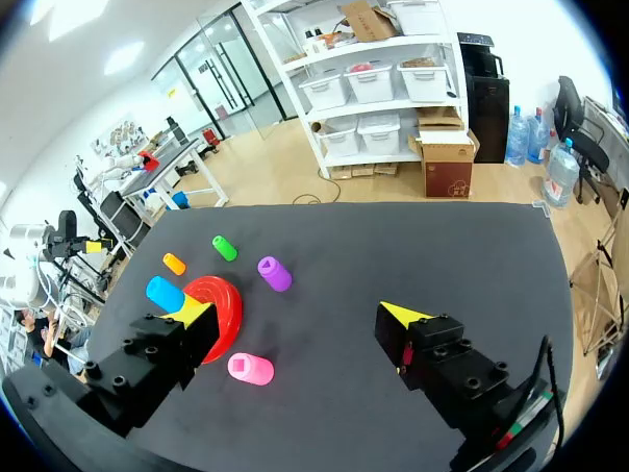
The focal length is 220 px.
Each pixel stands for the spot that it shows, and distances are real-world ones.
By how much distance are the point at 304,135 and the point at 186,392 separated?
282.2 centimetres

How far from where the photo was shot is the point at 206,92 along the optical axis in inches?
131.64

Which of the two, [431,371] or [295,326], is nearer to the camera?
[431,371]

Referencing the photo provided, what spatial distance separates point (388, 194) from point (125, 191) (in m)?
2.50

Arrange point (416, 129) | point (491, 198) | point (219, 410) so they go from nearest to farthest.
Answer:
point (219, 410) < point (491, 198) < point (416, 129)

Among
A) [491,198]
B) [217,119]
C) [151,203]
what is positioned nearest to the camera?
[491,198]

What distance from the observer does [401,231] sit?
336mm

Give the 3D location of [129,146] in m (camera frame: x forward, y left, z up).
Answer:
(2.945, 3.655, 1.767)

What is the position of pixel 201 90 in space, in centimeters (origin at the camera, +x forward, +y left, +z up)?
(329.9, 225.6, 295.3)

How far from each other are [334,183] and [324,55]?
3.287ft

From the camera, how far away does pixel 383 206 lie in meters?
0.38

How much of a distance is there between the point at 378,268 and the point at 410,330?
24.3cm

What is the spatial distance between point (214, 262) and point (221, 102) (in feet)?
14.52

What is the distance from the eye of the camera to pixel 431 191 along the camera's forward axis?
1246 millimetres

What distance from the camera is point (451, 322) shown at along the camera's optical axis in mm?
70

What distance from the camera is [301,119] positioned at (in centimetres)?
142.4

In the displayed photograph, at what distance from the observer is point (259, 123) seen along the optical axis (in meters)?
3.71

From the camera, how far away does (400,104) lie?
3.684 ft

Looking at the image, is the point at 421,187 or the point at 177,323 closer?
the point at 177,323

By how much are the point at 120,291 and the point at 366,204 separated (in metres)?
0.81

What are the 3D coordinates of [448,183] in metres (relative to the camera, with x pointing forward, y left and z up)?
(1.155, -0.830, 0.314)

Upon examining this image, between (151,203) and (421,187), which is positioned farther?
(151,203)

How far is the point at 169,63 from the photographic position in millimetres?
2712
